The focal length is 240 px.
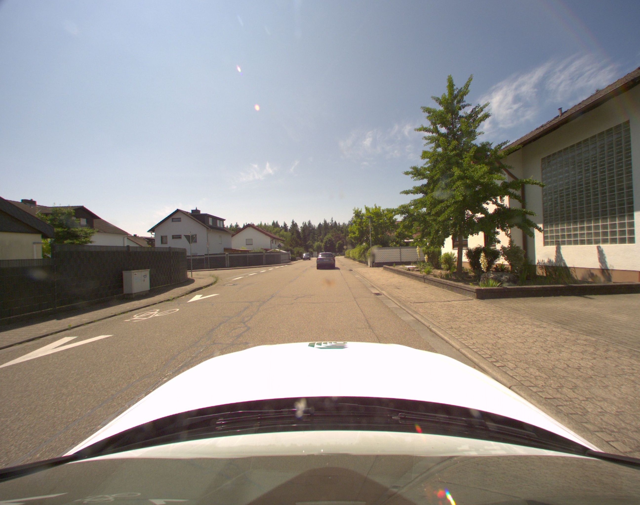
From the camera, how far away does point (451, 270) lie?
493 inches

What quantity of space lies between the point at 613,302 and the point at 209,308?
10365mm

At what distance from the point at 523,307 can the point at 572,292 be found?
8.61 feet

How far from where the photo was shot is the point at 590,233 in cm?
917

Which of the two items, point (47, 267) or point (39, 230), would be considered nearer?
point (47, 267)

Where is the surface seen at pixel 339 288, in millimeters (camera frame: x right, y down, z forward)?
(618, 1557, 10166)

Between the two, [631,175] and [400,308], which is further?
[631,175]

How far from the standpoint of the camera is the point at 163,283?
1137 cm

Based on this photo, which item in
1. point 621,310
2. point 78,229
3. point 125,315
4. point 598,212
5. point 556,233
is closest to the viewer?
point 621,310

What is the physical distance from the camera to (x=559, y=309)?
5.45m

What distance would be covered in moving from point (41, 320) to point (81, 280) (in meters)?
1.73

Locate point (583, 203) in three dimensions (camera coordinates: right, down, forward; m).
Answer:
(10.01, -1.82, 9.26)

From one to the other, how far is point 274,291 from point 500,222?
9.67 m

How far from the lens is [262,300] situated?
8006 millimetres

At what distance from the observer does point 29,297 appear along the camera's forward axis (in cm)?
630

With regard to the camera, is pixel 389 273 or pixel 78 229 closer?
pixel 389 273

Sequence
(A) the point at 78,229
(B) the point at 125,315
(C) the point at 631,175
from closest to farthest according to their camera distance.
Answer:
(B) the point at 125,315, (C) the point at 631,175, (A) the point at 78,229

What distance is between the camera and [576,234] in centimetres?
969

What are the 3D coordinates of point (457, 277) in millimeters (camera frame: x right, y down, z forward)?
(5403, 1048, 9752)

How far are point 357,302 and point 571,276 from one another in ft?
27.5

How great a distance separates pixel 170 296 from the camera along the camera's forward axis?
912 centimetres

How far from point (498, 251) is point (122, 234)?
55.1 m

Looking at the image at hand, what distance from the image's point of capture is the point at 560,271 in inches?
404
